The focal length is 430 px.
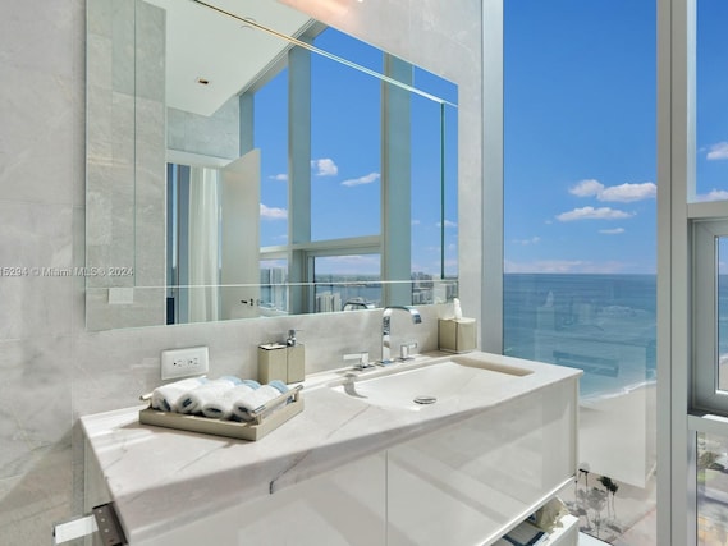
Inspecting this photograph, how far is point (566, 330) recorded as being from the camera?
1.84 meters

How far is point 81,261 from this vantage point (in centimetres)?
98

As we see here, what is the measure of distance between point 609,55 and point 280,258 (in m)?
1.53

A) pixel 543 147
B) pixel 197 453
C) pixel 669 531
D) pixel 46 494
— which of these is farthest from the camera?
pixel 543 147

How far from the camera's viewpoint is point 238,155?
122 centimetres

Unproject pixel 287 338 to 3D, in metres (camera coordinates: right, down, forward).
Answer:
(-0.23, 0.20, 1.30)

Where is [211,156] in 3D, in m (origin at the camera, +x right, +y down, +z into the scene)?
(-0.41, -0.31, 1.17)

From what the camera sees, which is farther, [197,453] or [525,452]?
[525,452]

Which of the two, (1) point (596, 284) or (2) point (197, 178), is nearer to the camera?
(2) point (197, 178)

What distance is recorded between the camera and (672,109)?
1476mm

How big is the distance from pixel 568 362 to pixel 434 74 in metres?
1.35

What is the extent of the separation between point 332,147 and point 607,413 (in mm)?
1492

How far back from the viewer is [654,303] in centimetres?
154

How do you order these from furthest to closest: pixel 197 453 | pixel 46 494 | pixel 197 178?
pixel 197 178 → pixel 46 494 → pixel 197 453

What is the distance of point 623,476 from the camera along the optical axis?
165 cm

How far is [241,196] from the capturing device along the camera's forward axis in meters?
1.22

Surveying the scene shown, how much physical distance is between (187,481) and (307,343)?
2.30 feet

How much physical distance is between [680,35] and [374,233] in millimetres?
1268

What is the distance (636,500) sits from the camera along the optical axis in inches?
63.3

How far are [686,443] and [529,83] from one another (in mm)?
1598

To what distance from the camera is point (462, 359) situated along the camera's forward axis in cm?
166

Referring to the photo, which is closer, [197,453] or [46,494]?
[197,453]

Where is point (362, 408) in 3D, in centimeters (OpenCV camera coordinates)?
(0, 33, 105)
